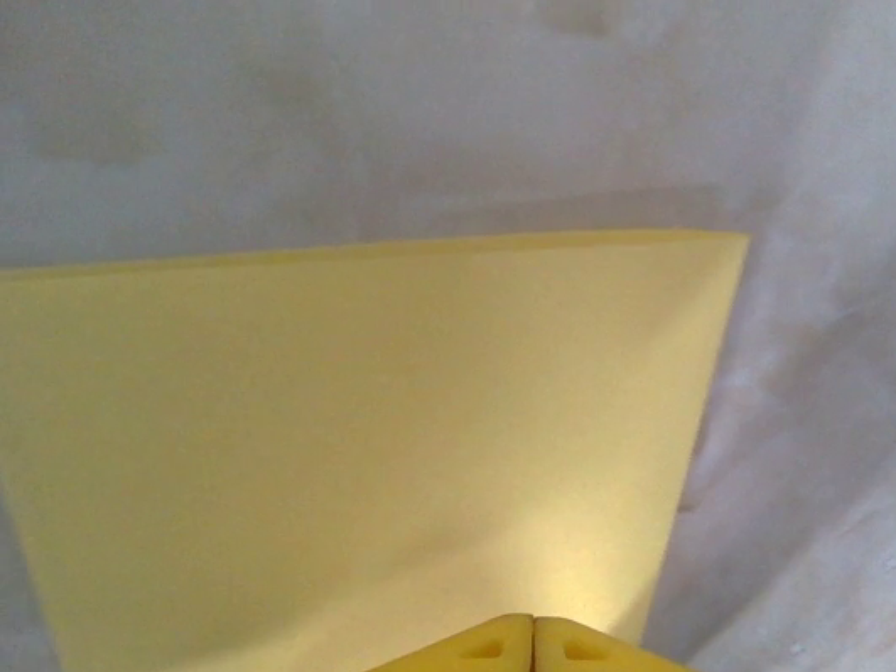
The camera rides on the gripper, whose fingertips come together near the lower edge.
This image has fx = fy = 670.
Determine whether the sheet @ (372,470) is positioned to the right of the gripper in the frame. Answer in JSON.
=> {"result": false}
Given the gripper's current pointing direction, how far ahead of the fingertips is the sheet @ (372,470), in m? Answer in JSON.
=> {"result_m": 0.007}
